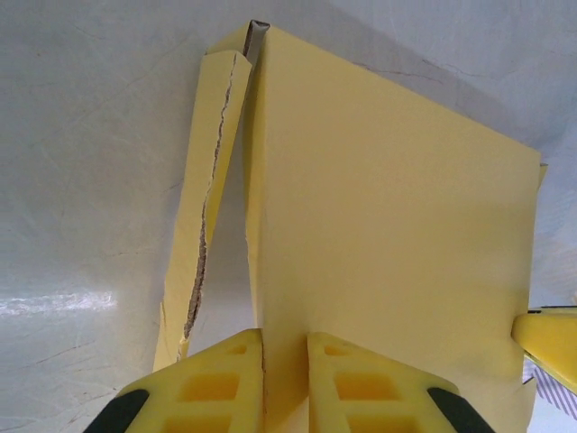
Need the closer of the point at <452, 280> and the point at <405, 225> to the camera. the point at <405, 225>
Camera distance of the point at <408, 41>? 0.153 metres
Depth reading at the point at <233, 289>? 0.150 metres
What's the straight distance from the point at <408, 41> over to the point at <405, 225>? 0.085 metres
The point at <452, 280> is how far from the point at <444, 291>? 0.007 metres
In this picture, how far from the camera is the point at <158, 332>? 0.136 metres
